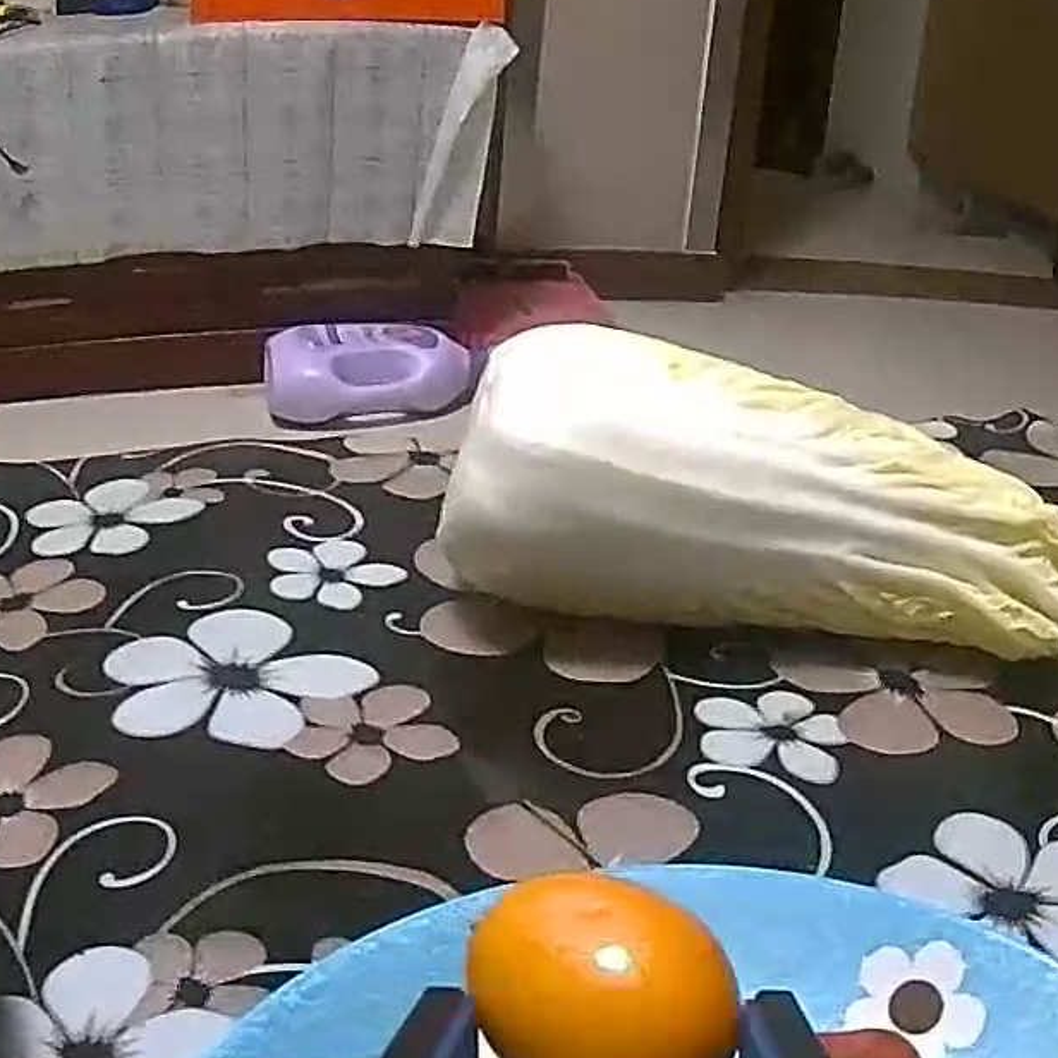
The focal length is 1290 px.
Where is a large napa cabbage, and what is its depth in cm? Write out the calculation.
Pixel: (753, 505)
Opposite edges: (759, 622), (785, 380)
Span in the image = sqrt((785 - 759)^2 + (622 - 380)^2) = 243 px
Actual span: about 7.4 cm
Depth = focal length * actual span / span in the image = 1290 * 7.4 / 243 = 39.3 cm
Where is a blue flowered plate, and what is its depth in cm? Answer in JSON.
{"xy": [976, 978], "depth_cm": 24.8}
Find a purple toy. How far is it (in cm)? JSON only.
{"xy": [366, 371], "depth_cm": 158.7}
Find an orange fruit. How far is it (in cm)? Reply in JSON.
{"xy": [607, 998], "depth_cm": 15.1}
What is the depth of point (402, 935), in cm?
23.7
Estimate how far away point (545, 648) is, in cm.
38.5
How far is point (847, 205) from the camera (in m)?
2.958
